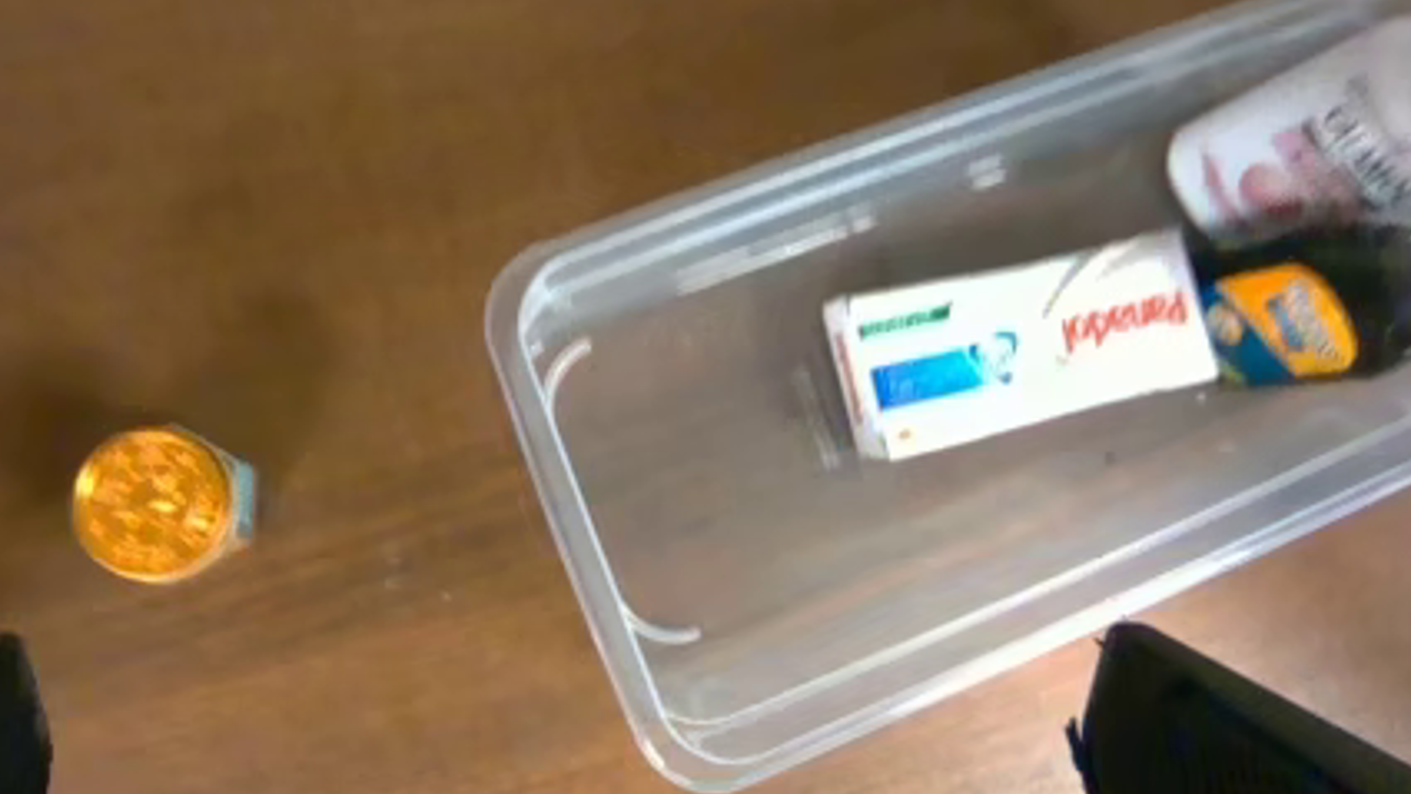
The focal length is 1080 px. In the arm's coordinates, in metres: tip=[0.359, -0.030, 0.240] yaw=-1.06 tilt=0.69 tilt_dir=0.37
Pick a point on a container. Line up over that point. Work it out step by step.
Container: pixel (811, 583)
Where the gripper would land: (477, 589)
Error right in the picture ≈ 0.109 m
Error up in the picture ≈ 0.003 m
Picture right, in the arm's axes = (cos(yaw), sin(yaw)) = (cos(-1.06), sin(-1.06)) = (0.489, -0.872)
Picture up, in the arm's axes = (-sin(yaw), cos(yaw)) = (0.872, 0.489)
Move = error right × picture right + error up × picture up = 0.109 × (0.489, -0.872) + 0.003 × (0.872, 0.489) = (0.056, -0.094) m
Goal = tip + move = (0.359, -0.030) + (0.056, -0.094) = (0.415, -0.124) m
Distance to move = √(0.056² + (-0.094)²) = 0.109 m
Lined up already (within 0.02 m)? 0.109 ≥ 0.02, so no
